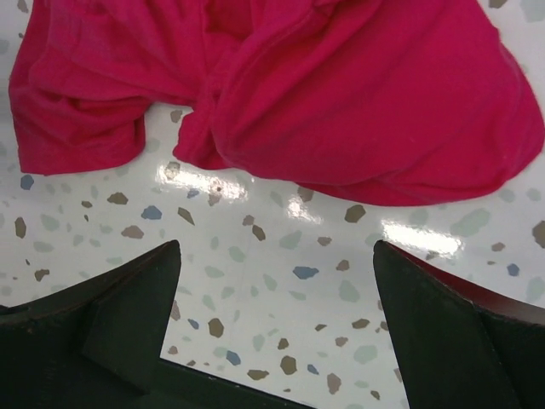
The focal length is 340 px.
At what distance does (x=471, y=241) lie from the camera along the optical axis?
235 mm

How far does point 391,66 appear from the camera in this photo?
18.6cm

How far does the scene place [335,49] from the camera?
16.8 cm

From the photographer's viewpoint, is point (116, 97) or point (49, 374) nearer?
point (49, 374)

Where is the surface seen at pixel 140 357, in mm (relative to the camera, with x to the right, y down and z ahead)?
(-45, 48, 107)

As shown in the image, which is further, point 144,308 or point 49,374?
point 144,308

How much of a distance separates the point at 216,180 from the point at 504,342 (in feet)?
0.726

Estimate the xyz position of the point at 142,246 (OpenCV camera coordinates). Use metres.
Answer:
(-0.117, 0.032, 0.285)

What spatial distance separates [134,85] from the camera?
217 millimetres

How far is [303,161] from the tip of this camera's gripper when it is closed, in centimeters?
6.7

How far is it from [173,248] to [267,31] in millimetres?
109

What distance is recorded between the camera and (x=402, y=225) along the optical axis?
24.1 cm

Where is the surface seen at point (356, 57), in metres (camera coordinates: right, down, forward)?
(0.041, -0.081, 0.176)

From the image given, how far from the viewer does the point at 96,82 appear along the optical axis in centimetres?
22.0

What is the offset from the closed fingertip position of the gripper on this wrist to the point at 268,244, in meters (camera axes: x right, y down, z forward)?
(-0.007, 0.009, 0.114)

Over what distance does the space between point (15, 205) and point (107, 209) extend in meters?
0.095

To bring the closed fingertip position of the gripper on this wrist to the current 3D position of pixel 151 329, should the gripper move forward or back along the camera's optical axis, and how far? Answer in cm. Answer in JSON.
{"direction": "back", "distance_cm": 3.4}

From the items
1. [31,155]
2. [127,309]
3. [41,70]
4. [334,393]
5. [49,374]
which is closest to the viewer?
[49,374]

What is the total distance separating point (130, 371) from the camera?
3.94 inches

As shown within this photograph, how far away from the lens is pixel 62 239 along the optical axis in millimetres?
300

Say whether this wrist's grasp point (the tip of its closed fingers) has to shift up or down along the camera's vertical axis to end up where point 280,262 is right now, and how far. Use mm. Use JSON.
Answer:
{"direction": "down", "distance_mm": 23}

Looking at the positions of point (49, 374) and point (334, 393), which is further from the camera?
point (334, 393)

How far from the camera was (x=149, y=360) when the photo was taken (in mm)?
114

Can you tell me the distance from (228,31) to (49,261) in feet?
0.865

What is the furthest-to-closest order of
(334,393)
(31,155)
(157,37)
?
1. (334,393)
2. (31,155)
3. (157,37)

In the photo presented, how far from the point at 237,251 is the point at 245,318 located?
60mm

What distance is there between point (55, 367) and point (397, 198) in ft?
0.675
